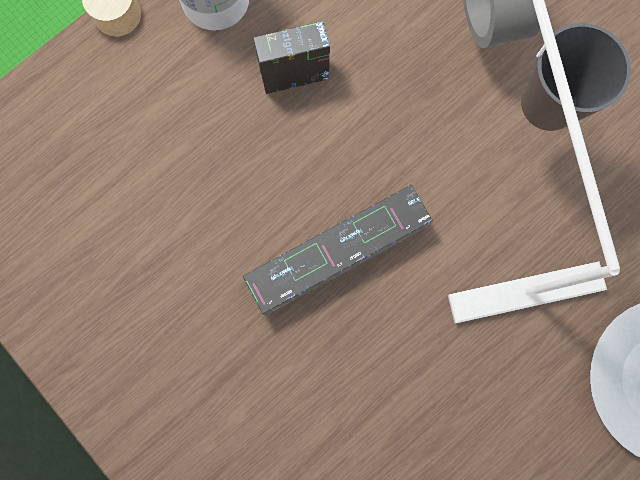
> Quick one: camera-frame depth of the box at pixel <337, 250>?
70.2cm
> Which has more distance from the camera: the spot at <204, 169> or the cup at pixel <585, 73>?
the spot at <204, 169>
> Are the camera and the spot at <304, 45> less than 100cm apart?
yes
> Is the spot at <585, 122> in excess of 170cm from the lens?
no
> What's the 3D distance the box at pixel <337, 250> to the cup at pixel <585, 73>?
27.9cm
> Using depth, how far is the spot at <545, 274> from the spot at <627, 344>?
10.8cm
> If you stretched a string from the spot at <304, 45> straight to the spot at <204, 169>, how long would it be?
17.2cm
